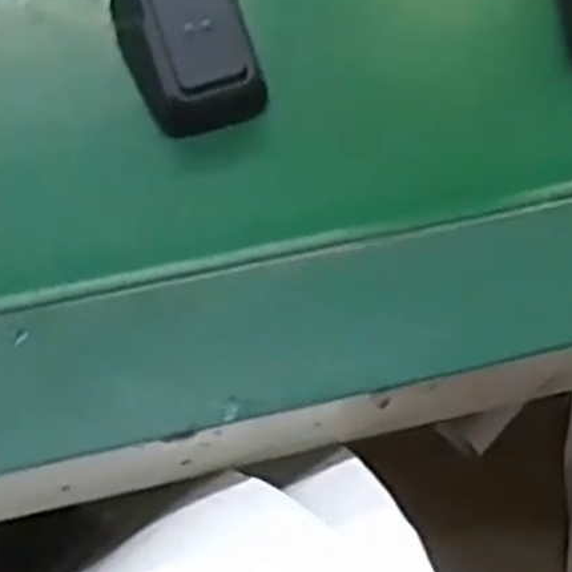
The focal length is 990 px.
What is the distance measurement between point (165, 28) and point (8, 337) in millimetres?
120

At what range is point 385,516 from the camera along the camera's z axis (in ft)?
1.054

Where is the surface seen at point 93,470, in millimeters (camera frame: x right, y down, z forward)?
(-63, 61, 321)

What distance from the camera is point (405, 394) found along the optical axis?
0.327 metres

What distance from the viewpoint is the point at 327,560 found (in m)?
0.309

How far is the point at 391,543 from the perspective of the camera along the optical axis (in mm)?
315

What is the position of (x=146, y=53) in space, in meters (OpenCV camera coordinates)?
(-0.048, -0.079, 0.351)

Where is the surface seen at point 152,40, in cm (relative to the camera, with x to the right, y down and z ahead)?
(-4.6, -8.3, 34.8)

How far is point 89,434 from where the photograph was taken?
0.320 meters

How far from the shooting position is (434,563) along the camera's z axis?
315 millimetres

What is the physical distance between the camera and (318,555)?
31.0 cm

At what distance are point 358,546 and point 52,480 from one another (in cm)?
10.1

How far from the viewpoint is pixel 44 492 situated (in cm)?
31.9

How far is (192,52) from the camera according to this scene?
13.81 inches
